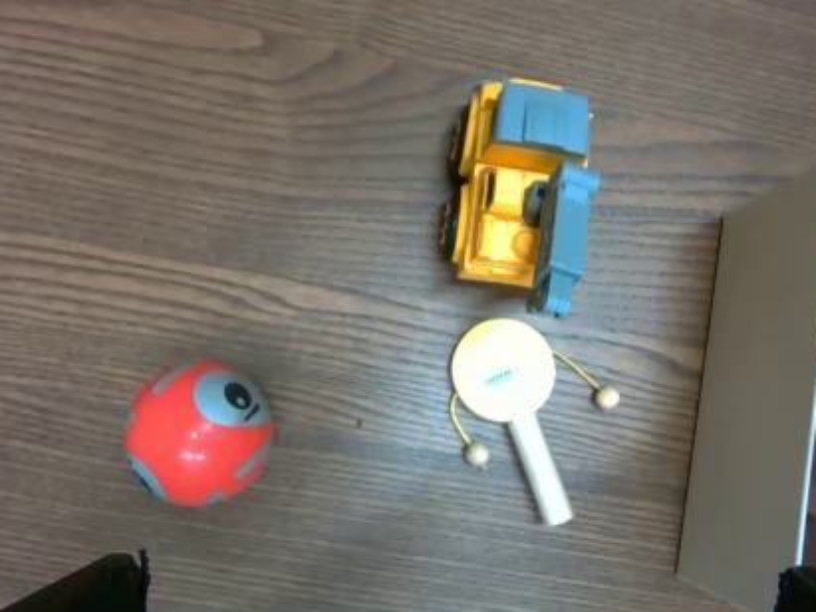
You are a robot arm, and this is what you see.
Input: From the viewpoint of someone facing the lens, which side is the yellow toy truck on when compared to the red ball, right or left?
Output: left
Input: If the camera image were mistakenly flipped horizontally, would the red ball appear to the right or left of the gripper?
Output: right
